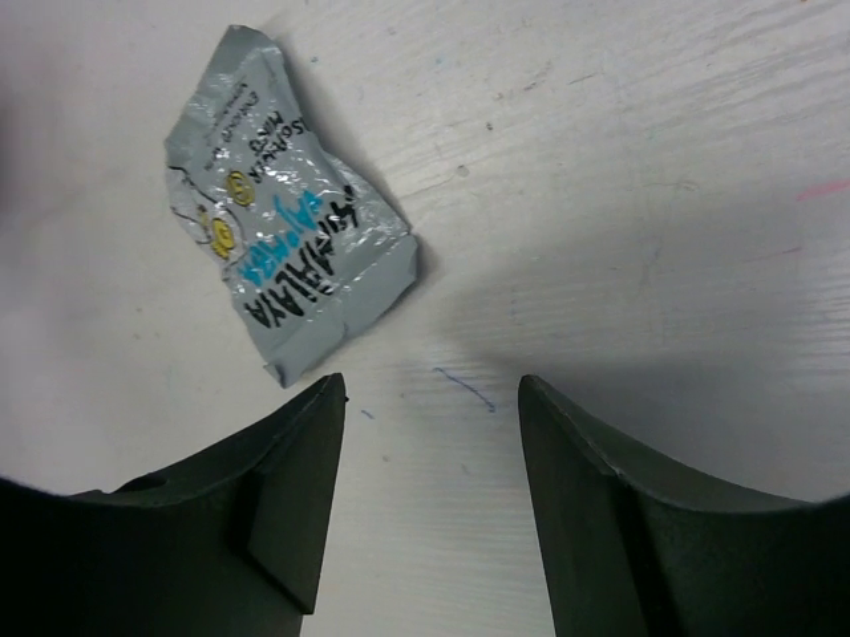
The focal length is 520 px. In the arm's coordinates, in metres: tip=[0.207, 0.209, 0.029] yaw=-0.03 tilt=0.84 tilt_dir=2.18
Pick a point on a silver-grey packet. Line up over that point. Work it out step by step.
Silver-grey packet: at (314, 252)
Going straight down, the gripper lands at: (464, 371)
Error right in the image ≈ -0.055 m
Error up in the image ≈ 0.035 m
Image right, in the arm's axes = (cos(yaw), sin(yaw)) = (cos(-0.03), sin(-0.03)) = (1.000, -0.030)
Image up, in the arm's axes = (-sin(yaw), cos(yaw)) = (0.030, 1.000)
Move = error right × image right + error up × image up = -0.055 × (1.000, -0.030) + 0.035 × (0.030, 1.000) = (-0.054, 0.037) m
Goal = tip + move = (0.207, 0.209) + (-0.054, 0.037) = (0.153, 0.246) m
Distance to move = √((-0.054)² + 0.037²) = 0.065 m
Lined up before the move (within 0.02 m)? 0.065 ≥ 0.02, so no
